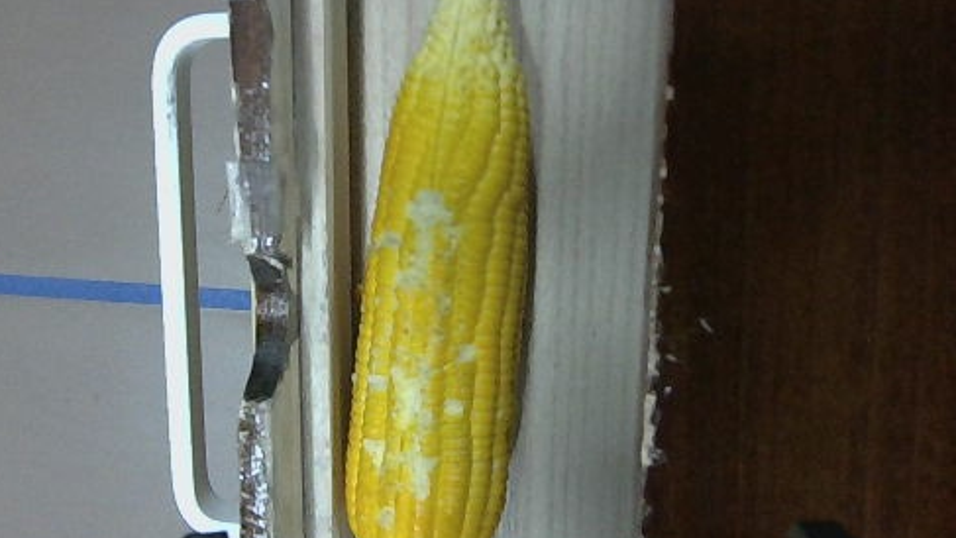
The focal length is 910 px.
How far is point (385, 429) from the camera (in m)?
0.279
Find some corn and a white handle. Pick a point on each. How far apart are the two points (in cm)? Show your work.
Corn: at (448, 256), depth ≈ 26.9 cm
White handle: at (199, 30), depth ≈ 27.7 cm
Offset in the image plane ≈ 10.2 cm
Depth offset = 27.7 - 26.9 = 0.8 cm
Straight-line distance = √(offset in the image plane² + depth offset²) = √(10.2² + 0.8²) = 10.2 cm
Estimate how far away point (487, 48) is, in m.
0.274
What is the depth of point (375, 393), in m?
0.280
